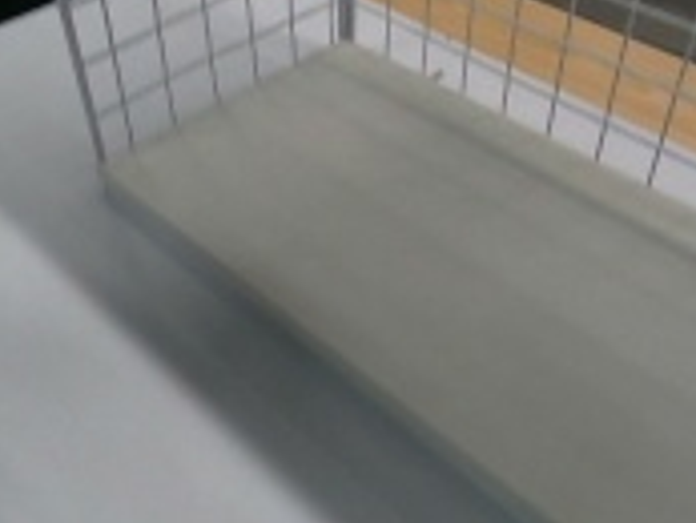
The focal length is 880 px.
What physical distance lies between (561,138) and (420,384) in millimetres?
171

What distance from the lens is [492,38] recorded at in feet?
1.625

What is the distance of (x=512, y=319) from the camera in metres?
0.314

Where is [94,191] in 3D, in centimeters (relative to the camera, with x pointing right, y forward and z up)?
(-11.6, 39.4, 3.2)

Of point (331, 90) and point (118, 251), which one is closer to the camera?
point (118, 251)

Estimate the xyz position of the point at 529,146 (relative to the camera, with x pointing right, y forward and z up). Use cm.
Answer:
(7.8, 38.7, 4.9)

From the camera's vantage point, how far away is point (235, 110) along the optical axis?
1.359 ft

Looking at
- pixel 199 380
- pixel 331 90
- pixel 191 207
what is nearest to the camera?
pixel 199 380

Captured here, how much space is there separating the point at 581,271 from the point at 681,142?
5.44 inches

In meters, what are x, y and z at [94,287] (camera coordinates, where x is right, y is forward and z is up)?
(-0.103, 0.350, -0.011)

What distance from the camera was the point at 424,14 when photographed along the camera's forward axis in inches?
19.88

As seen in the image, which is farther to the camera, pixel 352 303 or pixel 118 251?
pixel 118 251

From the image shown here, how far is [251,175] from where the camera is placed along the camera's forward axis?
376 millimetres

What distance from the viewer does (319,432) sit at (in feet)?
0.977

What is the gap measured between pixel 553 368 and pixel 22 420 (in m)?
0.185

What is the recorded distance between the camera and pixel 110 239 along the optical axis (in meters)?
0.371

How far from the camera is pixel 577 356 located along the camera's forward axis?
0.987ft

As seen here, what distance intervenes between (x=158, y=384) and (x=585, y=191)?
0.614ft

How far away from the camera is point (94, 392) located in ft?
1.021

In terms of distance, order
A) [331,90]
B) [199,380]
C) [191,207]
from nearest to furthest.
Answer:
[199,380] → [191,207] → [331,90]

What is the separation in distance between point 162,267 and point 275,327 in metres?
0.059

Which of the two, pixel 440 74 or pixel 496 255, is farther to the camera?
pixel 440 74

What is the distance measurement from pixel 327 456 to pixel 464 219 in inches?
4.56
